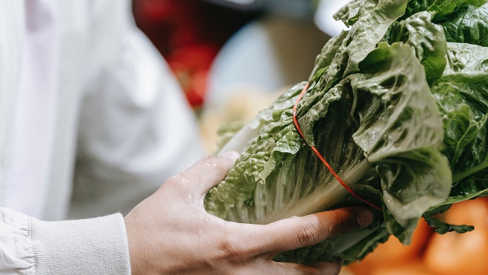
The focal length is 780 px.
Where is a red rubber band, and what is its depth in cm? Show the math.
Location: (322, 157)
Endpoints: (293, 105), (379, 210)
Apparent span = sqrt((379 - 293)^2 + (210 - 105)^2) = 136 px
True span ≈ 8.8 cm
Distance = focal length * true span / apparent span = 780 * 8.8 / 136 = 50.5 cm
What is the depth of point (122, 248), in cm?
47.8
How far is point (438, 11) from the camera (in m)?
0.483
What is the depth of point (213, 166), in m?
0.527
